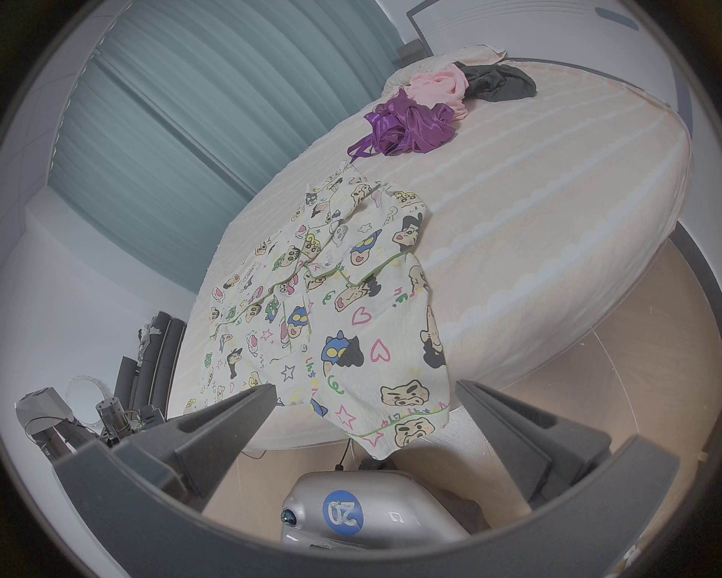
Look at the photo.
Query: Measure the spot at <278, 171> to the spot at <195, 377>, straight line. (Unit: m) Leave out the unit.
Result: 1.574
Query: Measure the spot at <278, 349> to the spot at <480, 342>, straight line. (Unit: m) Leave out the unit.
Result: 0.252
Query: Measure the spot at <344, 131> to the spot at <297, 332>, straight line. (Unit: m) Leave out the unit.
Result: 0.965
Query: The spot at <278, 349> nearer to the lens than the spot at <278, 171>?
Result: Yes
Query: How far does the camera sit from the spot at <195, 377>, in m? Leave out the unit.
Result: 0.419
